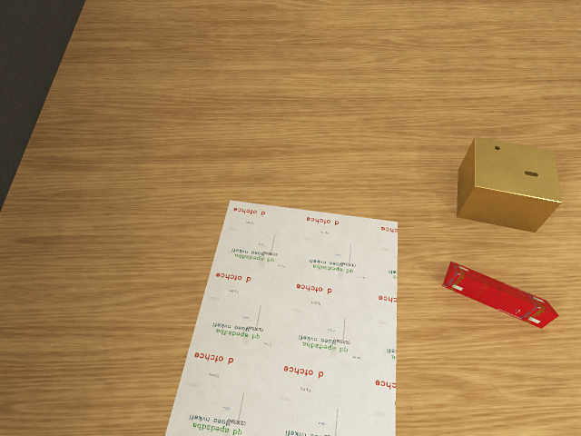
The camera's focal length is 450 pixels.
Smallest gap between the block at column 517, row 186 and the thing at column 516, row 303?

6 cm

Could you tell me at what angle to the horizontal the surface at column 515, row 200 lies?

90 deg

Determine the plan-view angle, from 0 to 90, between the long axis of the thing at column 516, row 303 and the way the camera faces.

65 deg

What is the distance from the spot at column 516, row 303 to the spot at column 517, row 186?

13 cm

